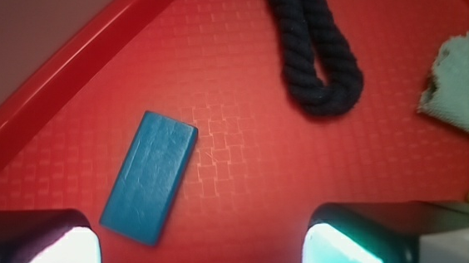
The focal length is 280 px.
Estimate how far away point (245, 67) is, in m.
0.17
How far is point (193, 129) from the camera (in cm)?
14.3
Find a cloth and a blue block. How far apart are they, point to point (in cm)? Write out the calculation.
Cloth: at (451, 85), depth: about 15.7 cm
Blue block: at (150, 177), depth: about 13.8 cm
Gap in the image plane: about 19.1 cm
Depth gap = 15.7 - 13.8 = 1.9 cm
Total distance = sqrt(gap in the image plane^2 + depth gap^2) = sqrt(19.1^2 + 1.9^2) = 19.2 cm
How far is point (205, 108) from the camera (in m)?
0.16
